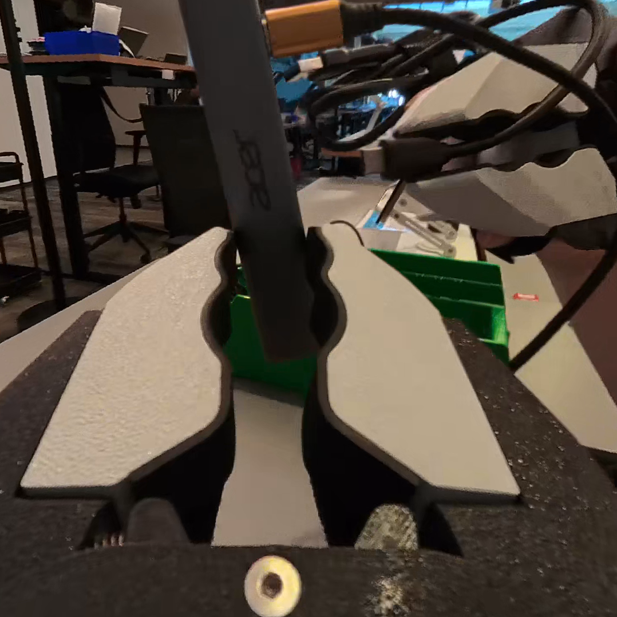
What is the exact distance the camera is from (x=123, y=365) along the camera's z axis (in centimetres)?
8.1

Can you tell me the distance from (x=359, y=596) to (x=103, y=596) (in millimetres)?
27

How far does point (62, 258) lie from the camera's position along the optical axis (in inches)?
114.35

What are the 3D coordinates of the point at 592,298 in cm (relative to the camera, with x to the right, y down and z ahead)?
(17.5, -0.9, 30.2)

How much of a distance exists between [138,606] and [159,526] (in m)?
0.01

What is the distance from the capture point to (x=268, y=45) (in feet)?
0.39

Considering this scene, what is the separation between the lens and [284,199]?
0.13 metres

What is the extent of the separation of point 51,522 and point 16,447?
14 millimetres

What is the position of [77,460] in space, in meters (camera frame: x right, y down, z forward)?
(-0.033, 0.021, 0.066)

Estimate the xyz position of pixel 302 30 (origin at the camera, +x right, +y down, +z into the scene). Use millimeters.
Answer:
(-2, -76, 118)

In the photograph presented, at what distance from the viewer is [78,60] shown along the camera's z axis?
6.439 feet

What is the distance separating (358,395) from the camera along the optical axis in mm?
79

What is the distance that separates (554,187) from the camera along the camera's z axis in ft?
0.55

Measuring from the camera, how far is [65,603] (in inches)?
1.94

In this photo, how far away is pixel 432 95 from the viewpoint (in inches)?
5.88

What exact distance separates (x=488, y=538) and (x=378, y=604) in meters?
0.02
